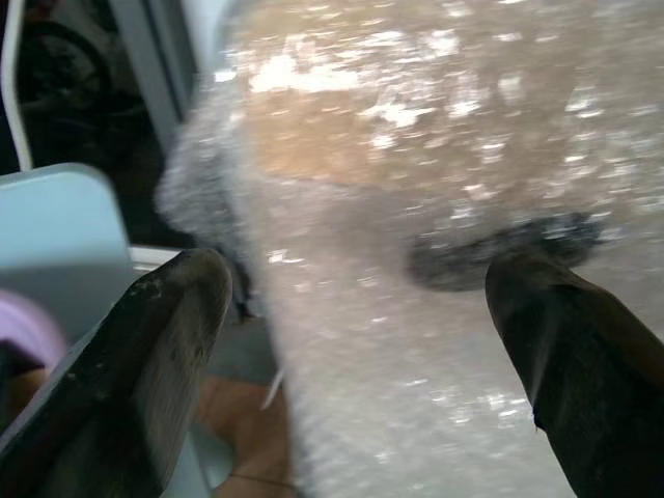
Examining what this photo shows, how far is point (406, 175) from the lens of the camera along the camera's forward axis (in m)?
0.11

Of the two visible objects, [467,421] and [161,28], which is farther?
[161,28]

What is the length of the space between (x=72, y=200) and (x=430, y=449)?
364 mm

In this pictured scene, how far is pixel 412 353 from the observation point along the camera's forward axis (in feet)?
0.50

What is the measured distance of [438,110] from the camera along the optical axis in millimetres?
97

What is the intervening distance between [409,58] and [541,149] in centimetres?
3.7

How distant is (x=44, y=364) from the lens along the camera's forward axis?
33.5 centimetres

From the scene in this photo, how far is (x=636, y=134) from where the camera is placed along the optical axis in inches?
3.58

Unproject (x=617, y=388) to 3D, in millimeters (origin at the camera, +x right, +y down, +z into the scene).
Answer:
(41, 20, 60)

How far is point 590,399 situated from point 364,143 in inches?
2.87

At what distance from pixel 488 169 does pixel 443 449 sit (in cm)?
12.9

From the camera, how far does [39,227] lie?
0.37 meters

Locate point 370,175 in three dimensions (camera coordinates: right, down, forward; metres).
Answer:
(0.009, -0.019, 0.111)

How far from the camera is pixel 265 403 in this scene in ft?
2.97

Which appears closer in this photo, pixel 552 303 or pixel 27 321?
pixel 552 303

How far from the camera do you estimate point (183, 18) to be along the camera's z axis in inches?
23.65

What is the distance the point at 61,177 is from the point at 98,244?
0.231ft

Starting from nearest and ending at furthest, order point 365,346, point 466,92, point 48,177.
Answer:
1. point 466,92
2. point 365,346
3. point 48,177

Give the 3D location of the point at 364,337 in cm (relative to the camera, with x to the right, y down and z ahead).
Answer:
(1.1, 3.3, 15.5)

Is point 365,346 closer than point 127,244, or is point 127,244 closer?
point 365,346

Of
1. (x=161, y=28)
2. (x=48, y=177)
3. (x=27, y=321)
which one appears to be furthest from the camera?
(x=161, y=28)

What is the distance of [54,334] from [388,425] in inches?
9.86

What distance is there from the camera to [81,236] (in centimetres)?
39.3
